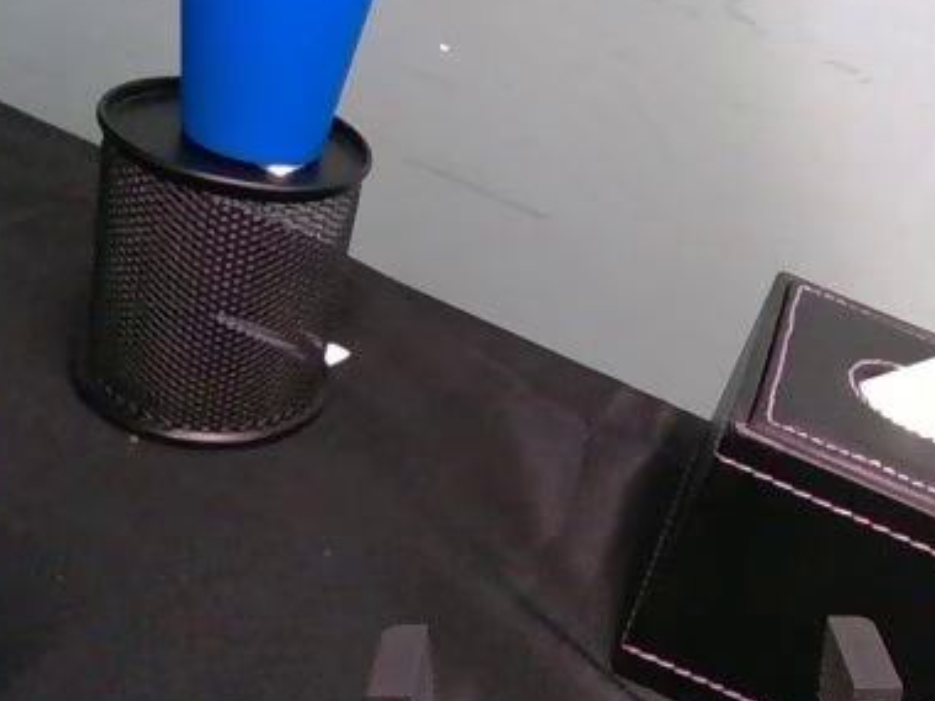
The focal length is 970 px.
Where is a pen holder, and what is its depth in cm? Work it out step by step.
Location: (217, 252)
Edge pixels: (94, 244), (338, 293)
Apparent span = sqrt((338 - 94)^2 + (293 - 244)^2) = 249 px
True span ≈ 7.6 cm
Depth = focal length * true span / apparent span = 970 * 7.6 / 249 = 29.6 cm
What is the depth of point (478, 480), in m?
0.35
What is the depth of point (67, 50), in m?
0.82
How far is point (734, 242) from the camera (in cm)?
68.0
